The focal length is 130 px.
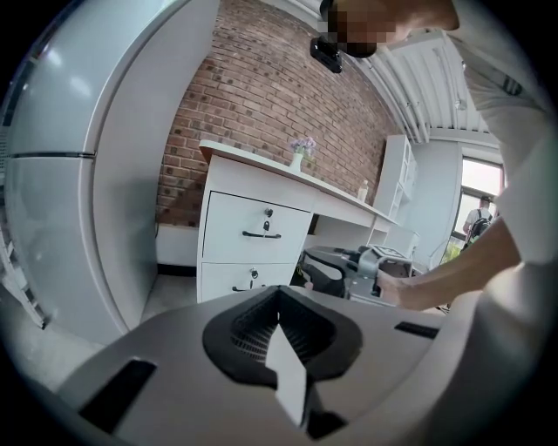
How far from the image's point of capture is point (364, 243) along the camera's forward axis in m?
0.700

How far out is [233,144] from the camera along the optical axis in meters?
0.702

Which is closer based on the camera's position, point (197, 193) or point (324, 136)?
point (197, 193)

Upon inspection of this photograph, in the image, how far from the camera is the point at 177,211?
0.674m

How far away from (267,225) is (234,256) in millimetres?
127

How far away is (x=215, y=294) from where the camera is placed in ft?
1.153

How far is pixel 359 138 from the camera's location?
113.2 cm

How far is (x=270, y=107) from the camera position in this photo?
2.337ft

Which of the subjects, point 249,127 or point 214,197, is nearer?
point 214,197

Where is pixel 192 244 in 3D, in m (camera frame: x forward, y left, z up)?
(0.737, 0.546, -0.139)

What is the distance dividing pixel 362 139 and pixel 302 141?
1.006 meters

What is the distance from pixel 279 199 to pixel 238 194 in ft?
0.361

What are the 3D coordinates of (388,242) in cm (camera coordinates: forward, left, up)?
(124.7, -125.1, -23.3)

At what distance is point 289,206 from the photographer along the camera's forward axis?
37.0cm

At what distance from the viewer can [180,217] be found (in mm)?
693

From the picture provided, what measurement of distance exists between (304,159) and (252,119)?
47.1cm

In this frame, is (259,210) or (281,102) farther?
(281,102)

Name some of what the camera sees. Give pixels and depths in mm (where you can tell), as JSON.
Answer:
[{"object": "tall grey cabinet", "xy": [78, 173]}, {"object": "top drawer handle", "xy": [261, 234], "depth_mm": 357}, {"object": "small vase", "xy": [300, 149], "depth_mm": 693}]
